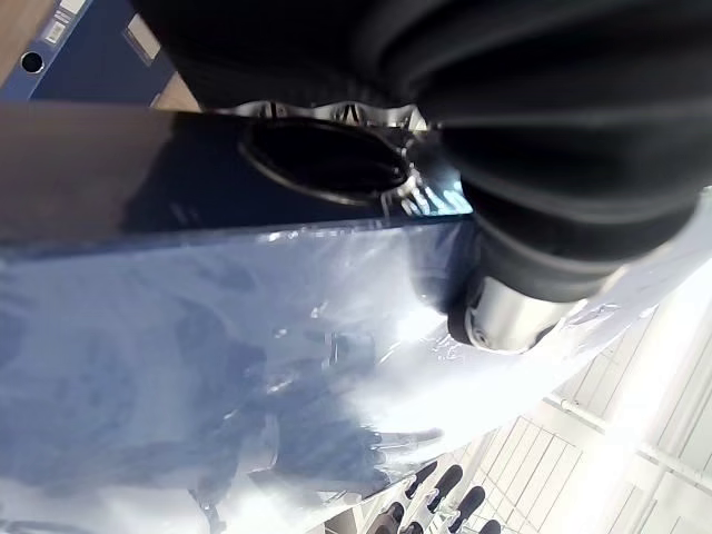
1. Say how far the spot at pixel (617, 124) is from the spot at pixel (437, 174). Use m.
0.043 meters
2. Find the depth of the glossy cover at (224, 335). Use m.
0.068 meters
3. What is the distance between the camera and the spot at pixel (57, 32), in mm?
406 millimeters
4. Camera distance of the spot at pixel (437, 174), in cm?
7.9 centimeters
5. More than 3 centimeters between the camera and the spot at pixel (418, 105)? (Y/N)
Y
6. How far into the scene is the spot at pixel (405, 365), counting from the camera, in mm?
107 millimeters
